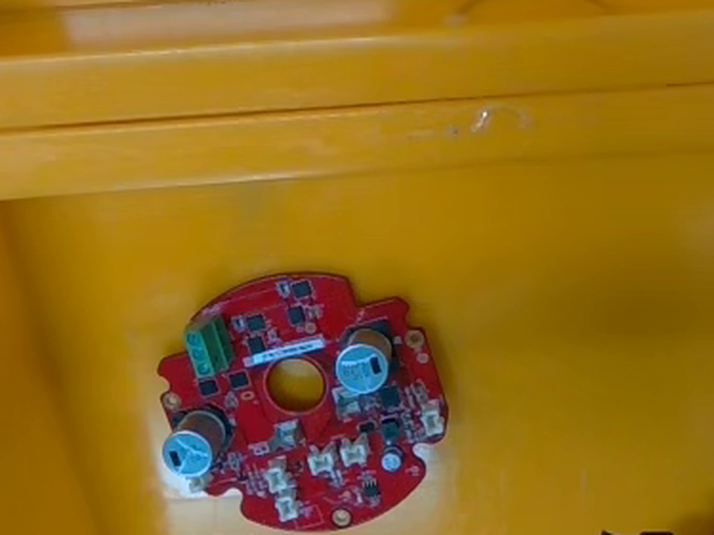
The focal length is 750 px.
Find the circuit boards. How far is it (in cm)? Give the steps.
Position in the image: (298, 407)
Edge pixels: (165, 411), (442, 394)
Apparent span = √((442 - 165)² + (411 - 394)²) = 278 px
True span ≈ 9.3 cm
Distance from the camera = focal length × true span / apparent span = 750 × 9.3 / 278 = 25.1 cm
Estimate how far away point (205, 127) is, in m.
0.158
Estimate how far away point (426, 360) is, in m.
0.242
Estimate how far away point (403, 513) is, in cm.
27.2
